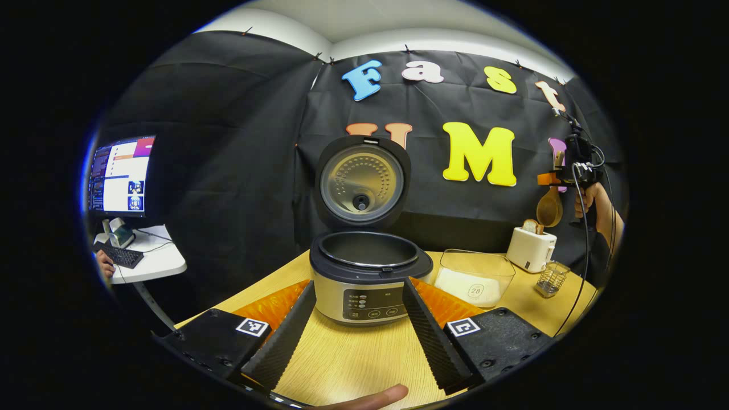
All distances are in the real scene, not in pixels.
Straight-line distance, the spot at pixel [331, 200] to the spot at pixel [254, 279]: 75.7 cm.
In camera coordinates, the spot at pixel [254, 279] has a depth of 74.2 cm.
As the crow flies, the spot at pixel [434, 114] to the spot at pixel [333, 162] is 61.4 cm.
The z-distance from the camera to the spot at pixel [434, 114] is 67.0 cm.
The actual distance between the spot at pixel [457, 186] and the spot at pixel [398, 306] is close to 60.5 cm.
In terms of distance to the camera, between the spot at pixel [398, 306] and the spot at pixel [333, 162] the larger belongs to the spot at pixel [333, 162].
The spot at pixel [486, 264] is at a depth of 51.6 cm.
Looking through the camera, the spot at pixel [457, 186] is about 66.1 cm away.
